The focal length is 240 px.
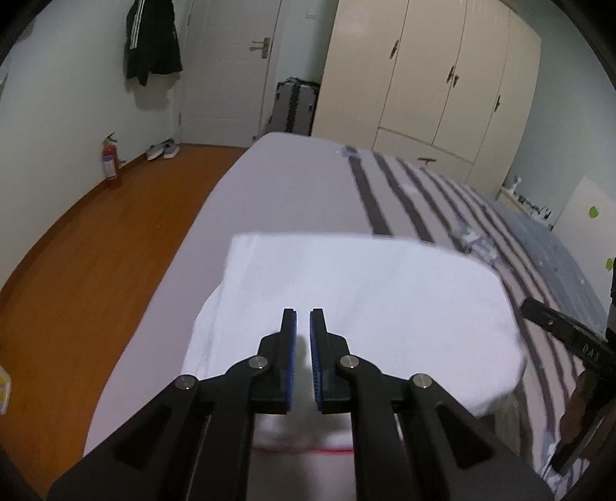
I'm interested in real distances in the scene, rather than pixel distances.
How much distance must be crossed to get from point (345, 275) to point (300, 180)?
36.3 centimetres

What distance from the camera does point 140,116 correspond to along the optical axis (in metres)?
1.26

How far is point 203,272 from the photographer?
0.27m

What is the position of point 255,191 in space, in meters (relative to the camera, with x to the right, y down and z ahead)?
(-0.089, -0.115, 0.436)

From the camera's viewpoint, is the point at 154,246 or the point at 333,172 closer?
the point at 333,172

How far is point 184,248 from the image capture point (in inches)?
11.68

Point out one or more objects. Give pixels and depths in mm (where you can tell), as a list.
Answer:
- bed [292,185]: 475 mm
- wardrobe [443,77]: 951 mm
- hanging black jacket [152,39]
- red fire extinguisher [108,162]: 1042 mm
- white garment [365,292]: 165 mm
- door [231,69]: 1430 mm

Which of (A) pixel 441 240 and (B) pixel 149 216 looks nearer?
(A) pixel 441 240

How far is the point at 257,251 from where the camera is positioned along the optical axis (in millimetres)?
212

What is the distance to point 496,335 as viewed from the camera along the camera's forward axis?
144 mm

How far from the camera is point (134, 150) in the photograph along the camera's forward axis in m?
1.35

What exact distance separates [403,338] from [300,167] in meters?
0.50

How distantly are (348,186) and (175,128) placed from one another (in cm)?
202.7

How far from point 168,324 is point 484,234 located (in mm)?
730

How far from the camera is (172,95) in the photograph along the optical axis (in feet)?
5.00

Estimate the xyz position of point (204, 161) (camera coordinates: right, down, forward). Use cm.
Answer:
(-76.0, -70.6, 163.2)

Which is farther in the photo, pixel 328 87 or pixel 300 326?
pixel 328 87

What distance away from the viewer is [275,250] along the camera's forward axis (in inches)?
8.35
